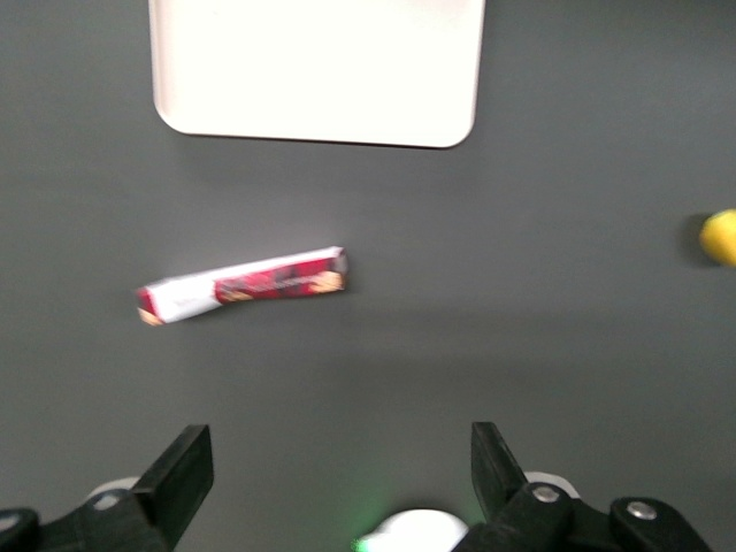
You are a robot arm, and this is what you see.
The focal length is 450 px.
Measured from the camera, is the tray seen at (316,69) farther than the spot at (615,305)? (Y/N) Answer: N
Along the viewing direction, how far away is the box seen at (244,286)? Answer: About 20 in
Is the distance from the camera to the spot at (454,213) smaller than the distance from the camera to the spot at (144,514)? (Y/N) Answer: N
How far away from the viewer does the spot at (114,305) sit? Answer: About 21 in
What's the as-the-crow-flies distance from the spot at (615,305) to the tray seen at (316,69)? Answer: About 18 in
So is the spot at (288,384) further from the camera than 29 in, would you say? (Y/N) Answer: N
What's the z-distance of the spot at (631,452) from the camera? Answer: About 24 in
Depth estimate for the spot at (566,229), please. Answer: About 21 in
